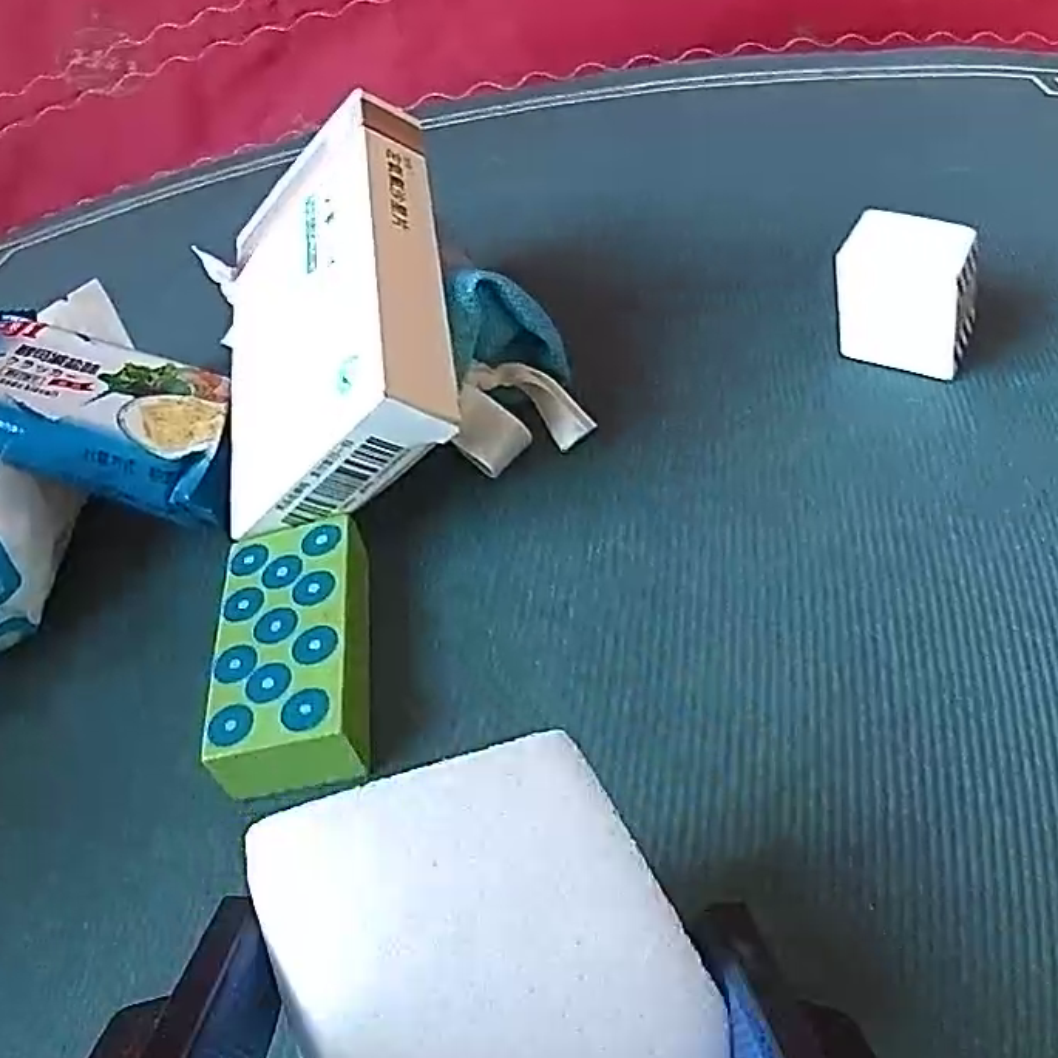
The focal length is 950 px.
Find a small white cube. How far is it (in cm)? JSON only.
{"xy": [904, 292], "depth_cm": 19.6}
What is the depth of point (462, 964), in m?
0.10
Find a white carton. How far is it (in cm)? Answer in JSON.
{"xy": [343, 322], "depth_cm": 18.5}
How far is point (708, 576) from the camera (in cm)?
18.9
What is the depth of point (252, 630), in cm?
19.0
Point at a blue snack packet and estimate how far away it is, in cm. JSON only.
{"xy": [74, 396], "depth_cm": 21.5}
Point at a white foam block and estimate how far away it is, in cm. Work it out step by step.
Location: (490, 970)
Edge pixels: (298, 1043), (676, 912)
Size in pixels = √((676 - 298)² + (1043 - 912)²) = 400 px
Actual size ≈ 4.6 cm
Distance = focal length · actual size / size in pixels = 950 · 4.6 / 400 = 10.9 cm
